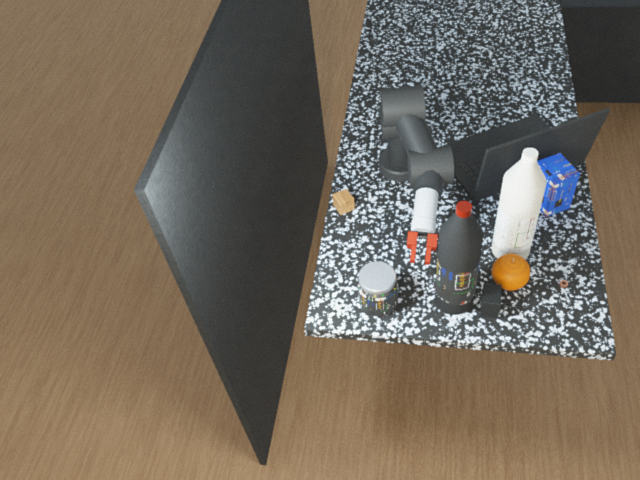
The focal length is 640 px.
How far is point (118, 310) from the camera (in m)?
2.628
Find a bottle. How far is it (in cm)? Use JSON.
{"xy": [519, 206], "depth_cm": 135.3}
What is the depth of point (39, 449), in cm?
226.9
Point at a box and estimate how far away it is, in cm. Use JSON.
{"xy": [558, 184], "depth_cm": 149.8}
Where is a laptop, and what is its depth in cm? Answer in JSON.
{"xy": [507, 154], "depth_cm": 149.9}
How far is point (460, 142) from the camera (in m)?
1.766
